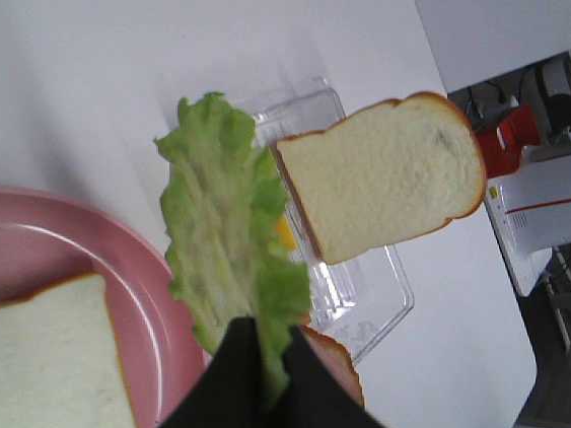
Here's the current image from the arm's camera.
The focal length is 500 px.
Operator: With the camera held level facing north, which way from centre lies the crust near (x=444, y=103), east or west?
Robot: east
Operator: With y pointing up, when moving the mouse from the crust near (x=444, y=103) to the slice near (x=378, y=180), is the vertical offset positive or negative?
Robot: negative
Operator: Pushing a blind up over this picture from the bottom, which disappears first: the crust near (x=444, y=103) or the slice near (x=378, y=180)?
Robot: the slice
Operator: Does the crust near (x=444, y=103) lie within pixel columns width / 2 to width?
Robot: yes
